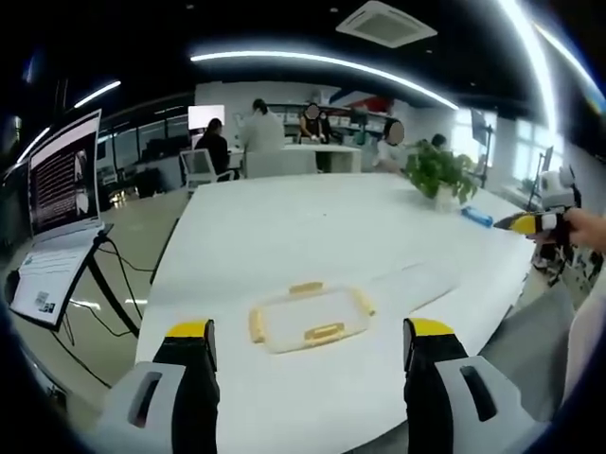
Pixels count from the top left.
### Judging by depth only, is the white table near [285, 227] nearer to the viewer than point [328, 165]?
yes

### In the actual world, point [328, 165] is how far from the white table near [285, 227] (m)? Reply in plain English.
3.50 metres or so.

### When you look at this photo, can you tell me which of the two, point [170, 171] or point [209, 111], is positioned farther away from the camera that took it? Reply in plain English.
Point [170, 171], I'd say.

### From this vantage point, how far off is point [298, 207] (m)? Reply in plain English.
Roughly 0.73 metres from the viewpoint.

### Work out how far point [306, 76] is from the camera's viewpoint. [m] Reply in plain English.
The depth is 4.09 metres.

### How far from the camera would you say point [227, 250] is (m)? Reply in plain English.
Around 0.47 metres.

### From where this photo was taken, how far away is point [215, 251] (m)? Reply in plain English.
The camera is 0.46 metres from point [215, 251].

